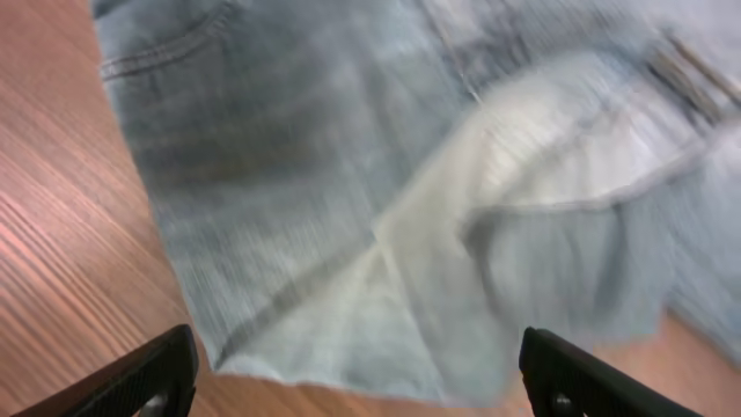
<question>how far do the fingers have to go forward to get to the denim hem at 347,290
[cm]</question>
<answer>About 10 centimeters.</answer>
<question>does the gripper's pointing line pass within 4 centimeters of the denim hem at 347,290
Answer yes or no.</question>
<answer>No.</answer>
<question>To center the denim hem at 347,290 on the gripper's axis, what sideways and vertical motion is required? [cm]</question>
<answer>Left by 1 centimeter; down by 6 centimeters.</answer>
